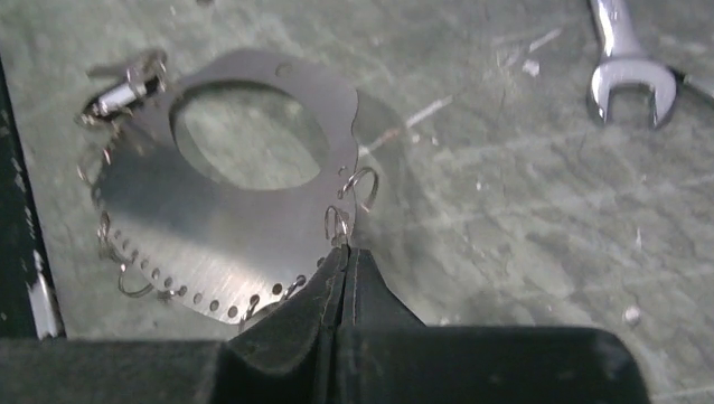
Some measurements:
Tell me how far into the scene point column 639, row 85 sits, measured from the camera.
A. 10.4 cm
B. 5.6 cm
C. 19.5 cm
C.
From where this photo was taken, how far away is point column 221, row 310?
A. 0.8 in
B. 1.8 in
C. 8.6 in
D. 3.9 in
C.
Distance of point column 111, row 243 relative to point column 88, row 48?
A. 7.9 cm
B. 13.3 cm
B.
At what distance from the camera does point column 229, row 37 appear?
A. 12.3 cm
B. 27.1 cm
B.
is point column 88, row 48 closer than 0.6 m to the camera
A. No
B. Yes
B.
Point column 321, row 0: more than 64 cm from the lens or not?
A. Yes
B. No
B.
